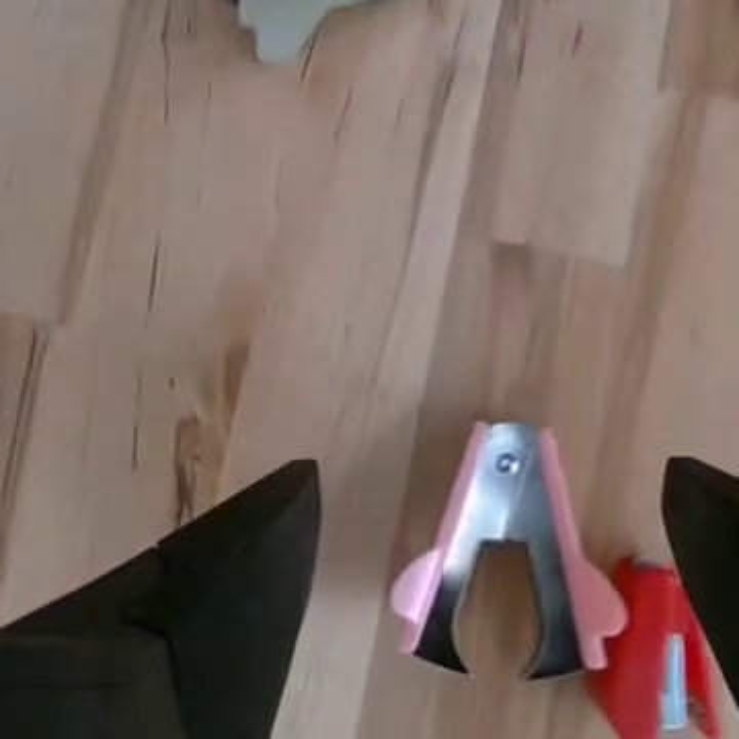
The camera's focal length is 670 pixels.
**Question:** For alignment with the pink stapler remover, how should the TCP move across and up or down in its own frame, in inches?
**Answer:** 0.1 in right; 0.9 in down

**Question:** What forward distance along the approach axis separates the fingertips from the pink stapler remover, in inches?
**Answer:** 1.1 in

